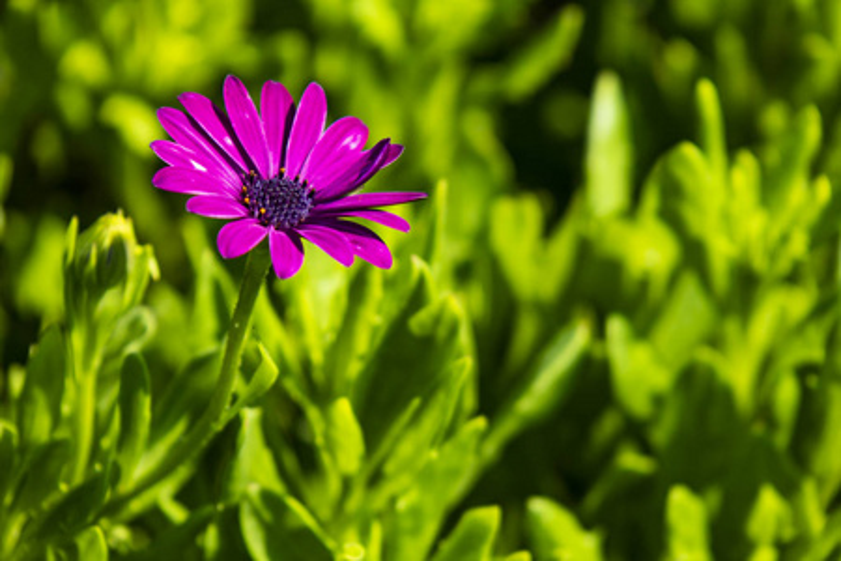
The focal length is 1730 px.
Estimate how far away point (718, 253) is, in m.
0.456
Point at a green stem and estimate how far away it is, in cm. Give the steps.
Position in the image: (221, 388)
Edges: (113, 513), (268, 251)
Apparent size = √((268 - 113)² + (513 - 251)²) = 304 px
Physical size ≈ 6.1 cm
Depth = focal length · physical size / apparent size = 1730 · 6.1 / 304 = 34.7 cm
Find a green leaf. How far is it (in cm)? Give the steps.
Position in the image: (410, 356)
Edges: (365, 440), (443, 296)
Apparent size = √((443 - 365)² + (440 - 296)²) = 164 px
Physical size ≈ 3.7 cm
Depth = focal length · physical size / apparent size = 1730 · 3.7 / 164 = 39.0 cm
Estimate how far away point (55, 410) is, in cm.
38.6
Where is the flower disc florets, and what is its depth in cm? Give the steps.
Position in the image: (277, 201)
Edges: (243, 193), (311, 206)
Apparent size = √((311 - 243)² + (206 - 193)²) = 69 px
Physical size ≈ 1.4 cm
Depth = focal length · physical size / apparent size = 1730 · 1.4 / 69 = 35.1 cm
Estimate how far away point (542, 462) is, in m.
0.472
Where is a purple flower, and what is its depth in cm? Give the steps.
Position in the image: (279, 174)
Edges: (157, 116), (408, 227)
Apparent size = √((408 - 157)² + (227 - 116)²) = 274 px
Physical size ≈ 5.7 cm
Depth = focal length · physical size / apparent size = 1730 · 5.7 / 274 = 36.0 cm
